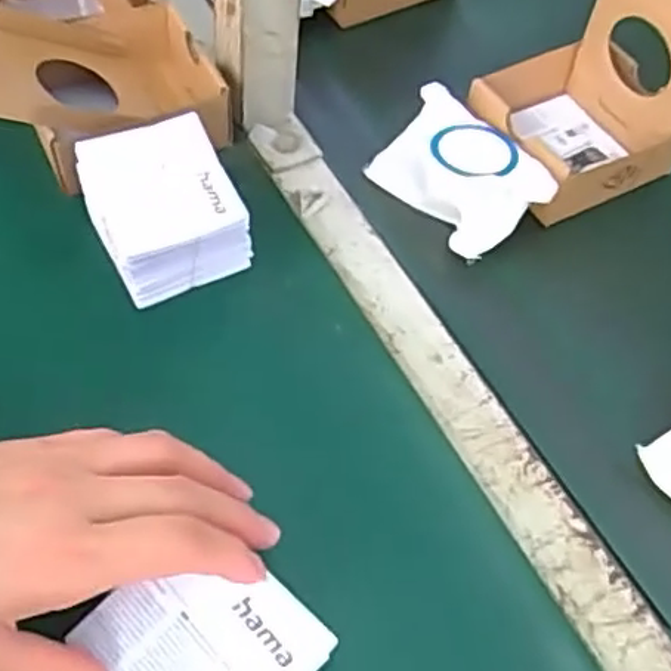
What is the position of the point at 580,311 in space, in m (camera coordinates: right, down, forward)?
(0.147, -0.015, 0.510)

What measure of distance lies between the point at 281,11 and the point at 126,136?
4.74 inches

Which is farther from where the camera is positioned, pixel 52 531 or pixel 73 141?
pixel 73 141

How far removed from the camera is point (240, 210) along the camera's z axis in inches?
17.75

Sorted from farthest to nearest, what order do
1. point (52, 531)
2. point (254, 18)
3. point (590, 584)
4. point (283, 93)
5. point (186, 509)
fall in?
1. point (283, 93)
2. point (254, 18)
3. point (590, 584)
4. point (186, 509)
5. point (52, 531)

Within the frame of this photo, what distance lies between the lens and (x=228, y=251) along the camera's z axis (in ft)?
1.56

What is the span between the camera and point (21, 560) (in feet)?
0.91

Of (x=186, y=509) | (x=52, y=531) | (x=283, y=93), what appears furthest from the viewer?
(x=283, y=93)

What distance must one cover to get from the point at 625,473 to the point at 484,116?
23.4 centimetres

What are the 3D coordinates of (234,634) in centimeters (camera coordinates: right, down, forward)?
(-3.9, 11.4, 33.7)

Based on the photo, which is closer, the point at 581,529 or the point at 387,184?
the point at 581,529

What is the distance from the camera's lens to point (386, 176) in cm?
53.9

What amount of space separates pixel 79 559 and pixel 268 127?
0.34 metres

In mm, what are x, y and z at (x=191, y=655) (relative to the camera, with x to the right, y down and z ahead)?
(-55, 122, 336)

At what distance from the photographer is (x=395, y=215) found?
21.29 inches

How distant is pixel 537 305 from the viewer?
1.677ft

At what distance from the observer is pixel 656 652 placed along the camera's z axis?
400 mm

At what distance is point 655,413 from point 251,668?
27.0 cm

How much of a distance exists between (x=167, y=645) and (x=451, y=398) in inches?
7.76

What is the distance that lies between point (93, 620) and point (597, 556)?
0.774 ft

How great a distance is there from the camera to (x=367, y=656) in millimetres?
425

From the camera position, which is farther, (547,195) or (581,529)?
(547,195)

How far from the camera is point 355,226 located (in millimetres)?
518
